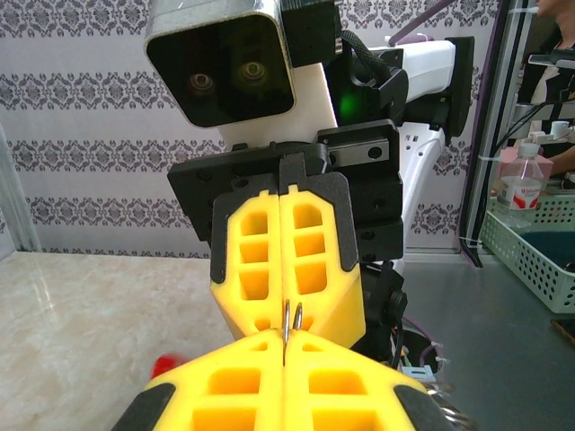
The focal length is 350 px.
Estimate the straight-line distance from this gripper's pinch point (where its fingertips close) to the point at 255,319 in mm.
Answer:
16

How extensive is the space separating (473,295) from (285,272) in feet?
2.024

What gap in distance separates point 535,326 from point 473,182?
28.1cm

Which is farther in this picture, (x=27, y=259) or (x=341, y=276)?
(x=27, y=259)

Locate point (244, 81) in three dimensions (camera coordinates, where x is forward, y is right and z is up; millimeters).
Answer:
(123, -13, 48)

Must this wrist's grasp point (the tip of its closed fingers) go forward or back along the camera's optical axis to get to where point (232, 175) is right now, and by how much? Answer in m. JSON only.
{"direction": "forward", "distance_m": 0.060}

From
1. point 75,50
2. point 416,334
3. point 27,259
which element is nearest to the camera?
point 416,334

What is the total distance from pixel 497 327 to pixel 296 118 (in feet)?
1.805

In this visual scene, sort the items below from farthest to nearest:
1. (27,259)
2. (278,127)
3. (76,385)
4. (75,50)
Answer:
(27,259) → (75,50) → (76,385) → (278,127)

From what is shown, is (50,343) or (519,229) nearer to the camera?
(50,343)

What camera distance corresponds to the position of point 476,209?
2.312ft

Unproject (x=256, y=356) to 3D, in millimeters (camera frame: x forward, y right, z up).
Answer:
(75, -5, -29)

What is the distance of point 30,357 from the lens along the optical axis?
19.78 inches

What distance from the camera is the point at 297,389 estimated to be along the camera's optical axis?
63 mm

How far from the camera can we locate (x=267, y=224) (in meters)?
0.132

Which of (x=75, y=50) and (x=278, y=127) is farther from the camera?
(x=75, y=50)

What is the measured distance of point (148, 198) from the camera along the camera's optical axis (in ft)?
2.602

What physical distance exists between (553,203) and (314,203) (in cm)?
91.5

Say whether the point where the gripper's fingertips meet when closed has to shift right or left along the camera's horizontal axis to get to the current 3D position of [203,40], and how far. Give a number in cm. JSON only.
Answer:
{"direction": "left", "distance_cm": 2.5}

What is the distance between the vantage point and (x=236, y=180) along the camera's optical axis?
0.151m

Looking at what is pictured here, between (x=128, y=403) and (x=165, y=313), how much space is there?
0.172 m

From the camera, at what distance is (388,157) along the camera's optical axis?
157mm

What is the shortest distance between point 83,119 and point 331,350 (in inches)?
32.13

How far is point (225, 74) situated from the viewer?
4.71 inches

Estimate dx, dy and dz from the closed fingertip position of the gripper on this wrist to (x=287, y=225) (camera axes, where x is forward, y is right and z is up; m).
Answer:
(0.031, 0.001, 0.032)

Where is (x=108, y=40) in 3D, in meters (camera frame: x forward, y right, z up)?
(0.665, -0.330, 0.338)

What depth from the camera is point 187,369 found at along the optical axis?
0.070 m
